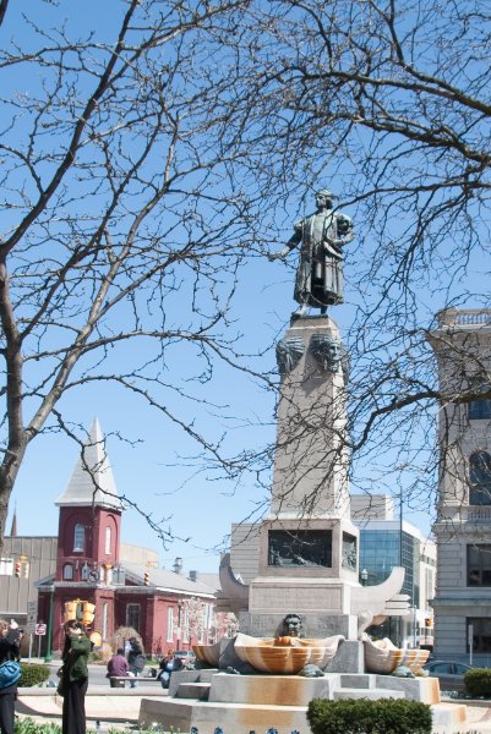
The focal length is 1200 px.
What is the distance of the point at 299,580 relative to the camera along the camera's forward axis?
62.4ft

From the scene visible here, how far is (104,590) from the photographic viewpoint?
77250mm

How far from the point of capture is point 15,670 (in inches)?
499

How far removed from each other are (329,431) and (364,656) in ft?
28.9

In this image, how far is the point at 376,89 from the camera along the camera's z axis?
923 cm

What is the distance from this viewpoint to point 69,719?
11.9 metres

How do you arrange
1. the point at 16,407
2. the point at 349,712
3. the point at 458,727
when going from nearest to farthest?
the point at 16,407
the point at 349,712
the point at 458,727

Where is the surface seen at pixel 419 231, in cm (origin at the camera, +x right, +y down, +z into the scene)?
(141, -110, 975)

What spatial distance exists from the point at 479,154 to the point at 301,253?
118 inches

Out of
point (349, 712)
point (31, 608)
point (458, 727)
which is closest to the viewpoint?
point (349, 712)

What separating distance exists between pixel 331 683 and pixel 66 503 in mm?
62629

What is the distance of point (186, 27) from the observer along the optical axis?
28.6 feet

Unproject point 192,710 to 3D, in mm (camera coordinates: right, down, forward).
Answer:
(-709, 4624, 16219)

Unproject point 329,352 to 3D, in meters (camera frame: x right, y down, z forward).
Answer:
(1.39, -0.23, 19.80)

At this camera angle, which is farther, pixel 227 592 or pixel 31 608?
pixel 31 608

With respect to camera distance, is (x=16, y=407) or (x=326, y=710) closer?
(x=16, y=407)

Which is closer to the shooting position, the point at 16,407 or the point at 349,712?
the point at 16,407

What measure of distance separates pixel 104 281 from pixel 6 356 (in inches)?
41.7

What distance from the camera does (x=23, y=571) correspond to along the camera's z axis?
241 ft

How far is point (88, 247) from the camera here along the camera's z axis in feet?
29.8

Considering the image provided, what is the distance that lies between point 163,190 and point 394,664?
10.8m

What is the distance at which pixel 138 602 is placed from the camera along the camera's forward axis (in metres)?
79.5

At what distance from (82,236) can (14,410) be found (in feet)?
5.17
